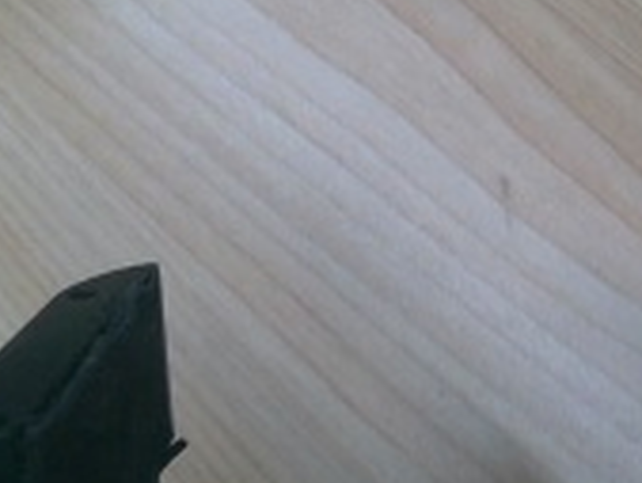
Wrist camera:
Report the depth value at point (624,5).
Somewhere near 16.6 cm.
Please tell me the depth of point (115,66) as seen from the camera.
Somewhere near 14.9 cm.
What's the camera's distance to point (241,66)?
15.1 cm, roughly.
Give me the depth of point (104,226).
It's about 13.6 cm away.
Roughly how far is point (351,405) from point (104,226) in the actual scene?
roughly 4.9 cm
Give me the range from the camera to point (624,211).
It's roughly 14.6 cm from the lens.
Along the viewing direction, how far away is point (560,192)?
Roughly 14.6 cm from the viewpoint.
